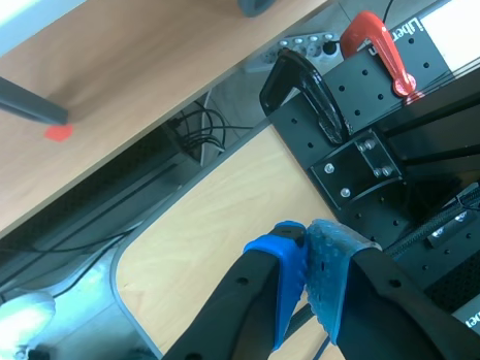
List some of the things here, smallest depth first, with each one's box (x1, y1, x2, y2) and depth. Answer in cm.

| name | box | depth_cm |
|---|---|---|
| red clamp | [340, 11, 421, 98] | 41.3 |
| white power strip | [244, 33, 340, 72] | 113.0 |

